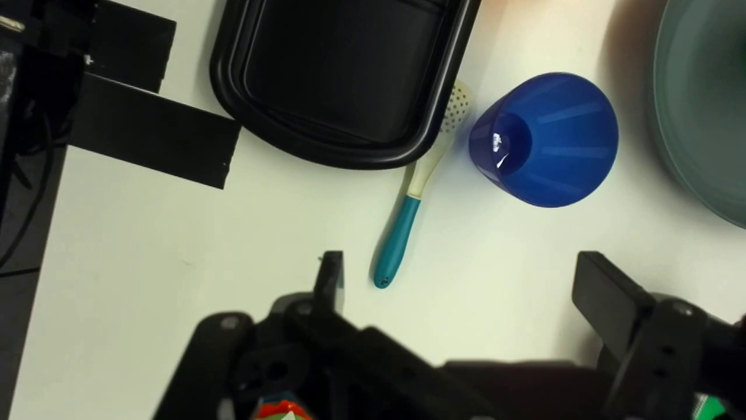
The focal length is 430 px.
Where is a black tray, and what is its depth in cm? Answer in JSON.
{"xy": [343, 70], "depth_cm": 30.6}
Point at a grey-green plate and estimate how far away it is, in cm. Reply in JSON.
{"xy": [707, 104], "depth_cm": 35.0}
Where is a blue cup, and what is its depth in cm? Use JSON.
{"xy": [560, 146], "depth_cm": 30.0}
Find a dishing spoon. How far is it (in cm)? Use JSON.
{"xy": [398, 238], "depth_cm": 32.2}
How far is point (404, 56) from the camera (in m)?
0.31
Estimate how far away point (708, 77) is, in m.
0.35
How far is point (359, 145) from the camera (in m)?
0.29
